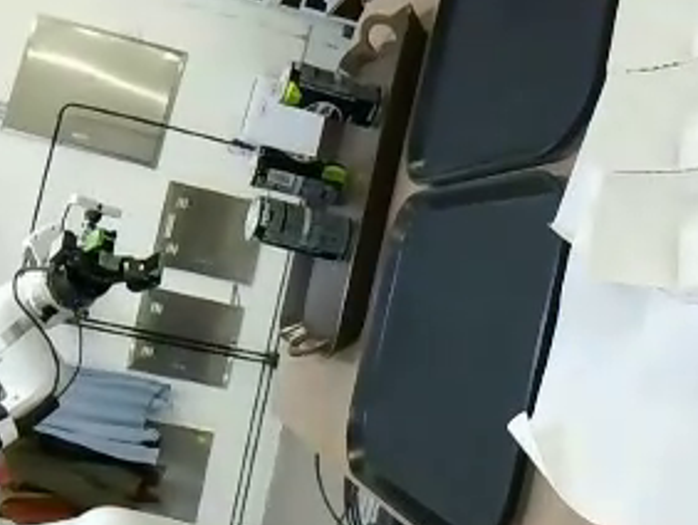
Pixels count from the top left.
**Question:** Distance, point (152, 58) to point (117, 134)? (Unit: m)
**Answer:** approximately 0.37 m

**Question:** Is point (436, 73) out past 2 m from the camera? (yes/no)
**Answer:** no

**Question:** How far do you reckon point (82, 122) is from point (612, 318)? (Unit: m)
**Answer:** approximately 3.59 m

